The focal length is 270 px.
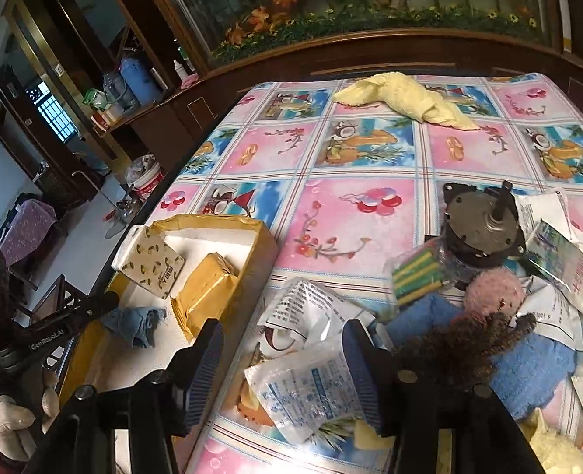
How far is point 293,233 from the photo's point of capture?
0.272 meters

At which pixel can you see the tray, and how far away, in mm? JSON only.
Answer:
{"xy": [262, 245], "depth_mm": 232}

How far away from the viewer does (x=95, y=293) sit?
0.329 meters

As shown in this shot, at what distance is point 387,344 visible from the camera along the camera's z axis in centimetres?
14.3

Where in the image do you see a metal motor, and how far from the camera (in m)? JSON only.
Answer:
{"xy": [481, 225], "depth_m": 0.148}

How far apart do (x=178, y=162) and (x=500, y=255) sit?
51.9 centimetres

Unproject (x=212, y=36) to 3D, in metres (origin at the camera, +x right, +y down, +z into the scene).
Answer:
(-0.399, -1.060, 1.083)

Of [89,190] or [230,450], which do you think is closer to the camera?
[230,450]

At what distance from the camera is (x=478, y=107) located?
12.36 inches

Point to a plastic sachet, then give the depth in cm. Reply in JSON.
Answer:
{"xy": [308, 396], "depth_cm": 14.6}

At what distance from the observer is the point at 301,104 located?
46.7cm

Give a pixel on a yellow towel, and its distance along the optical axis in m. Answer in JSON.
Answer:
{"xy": [406, 98], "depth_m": 0.315}

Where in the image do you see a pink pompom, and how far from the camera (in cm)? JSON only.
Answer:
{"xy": [494, 293], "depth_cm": 13.6}

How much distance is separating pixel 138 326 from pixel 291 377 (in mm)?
182

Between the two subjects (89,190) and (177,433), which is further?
(89,190)

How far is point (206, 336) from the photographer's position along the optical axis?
3.97 inches

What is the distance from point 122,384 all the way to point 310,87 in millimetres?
604

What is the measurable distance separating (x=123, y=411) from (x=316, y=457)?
143 millimetres

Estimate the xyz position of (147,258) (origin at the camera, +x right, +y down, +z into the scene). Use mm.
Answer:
(-150, 20, 252)

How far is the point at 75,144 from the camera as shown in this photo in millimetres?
2960

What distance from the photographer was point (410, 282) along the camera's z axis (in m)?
0.178

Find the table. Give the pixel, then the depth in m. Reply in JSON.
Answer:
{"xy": [330, 203], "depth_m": 0.282}

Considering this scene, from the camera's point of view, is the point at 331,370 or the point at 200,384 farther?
the point at 331,370
